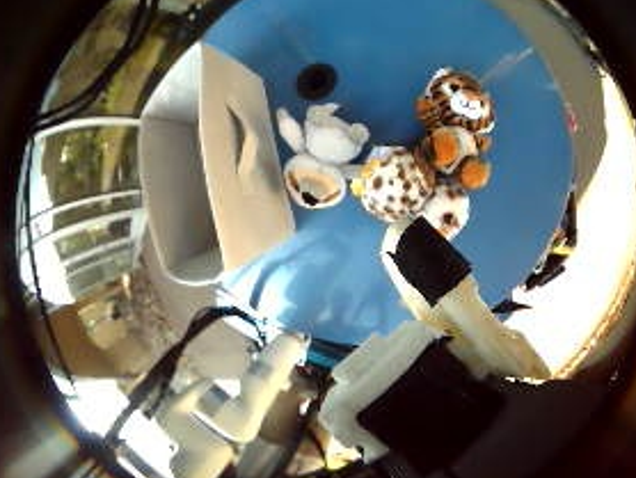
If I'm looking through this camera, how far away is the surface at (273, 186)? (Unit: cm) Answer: 27.3 centimetres
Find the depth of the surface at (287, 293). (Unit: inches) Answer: 15.0 inches
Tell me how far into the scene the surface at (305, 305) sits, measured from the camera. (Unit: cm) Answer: 37.3 centimetres
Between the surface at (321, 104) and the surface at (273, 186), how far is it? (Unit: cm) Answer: 16.1 centimetres
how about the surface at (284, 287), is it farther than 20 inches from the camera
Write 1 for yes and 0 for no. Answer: 0
